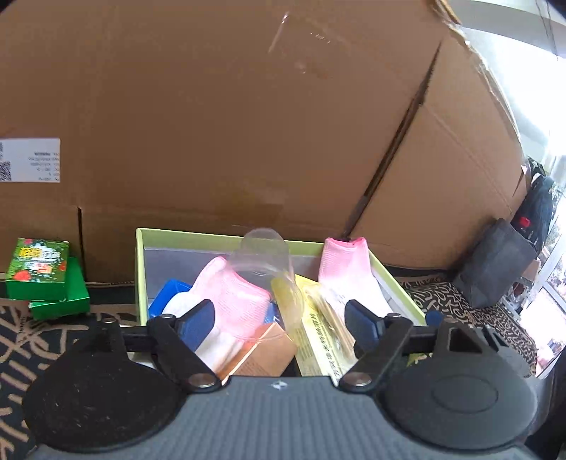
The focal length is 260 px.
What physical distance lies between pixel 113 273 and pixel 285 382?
25.9 centimetres

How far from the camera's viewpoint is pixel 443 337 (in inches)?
3.00

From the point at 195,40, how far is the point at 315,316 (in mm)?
252

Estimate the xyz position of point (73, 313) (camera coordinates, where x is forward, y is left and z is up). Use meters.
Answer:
(0.179, 0.188, -0.067)

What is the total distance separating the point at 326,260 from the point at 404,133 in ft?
0.642

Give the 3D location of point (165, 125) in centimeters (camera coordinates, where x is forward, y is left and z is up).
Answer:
(18.6, 9.3, 9.3)

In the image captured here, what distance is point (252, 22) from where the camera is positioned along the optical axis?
0.515ft

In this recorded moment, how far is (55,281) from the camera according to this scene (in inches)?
6.11

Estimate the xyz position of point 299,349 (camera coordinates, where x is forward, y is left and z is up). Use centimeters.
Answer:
(20.1, -1.7, -8.9)

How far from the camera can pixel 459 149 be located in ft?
1.156

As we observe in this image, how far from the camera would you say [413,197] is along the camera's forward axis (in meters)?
0.377

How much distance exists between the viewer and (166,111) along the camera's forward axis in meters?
0.179

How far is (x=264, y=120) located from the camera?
221 mm

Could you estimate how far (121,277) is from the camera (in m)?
0.251

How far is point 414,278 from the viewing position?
0.567 metres

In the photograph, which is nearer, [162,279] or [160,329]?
[160,329]

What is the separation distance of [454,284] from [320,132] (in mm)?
627

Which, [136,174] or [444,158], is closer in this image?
[136,174]

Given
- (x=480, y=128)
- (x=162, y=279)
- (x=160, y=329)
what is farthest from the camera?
(x=480, y=128)

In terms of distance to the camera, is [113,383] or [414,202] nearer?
[113,383]

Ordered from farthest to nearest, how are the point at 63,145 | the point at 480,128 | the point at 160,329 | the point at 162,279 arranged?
the point at 480,128, the point at 162,279, the point at 63,145, the point at 160,329

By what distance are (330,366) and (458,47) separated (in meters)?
0.436

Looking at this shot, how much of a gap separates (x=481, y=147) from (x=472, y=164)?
0.149 feet
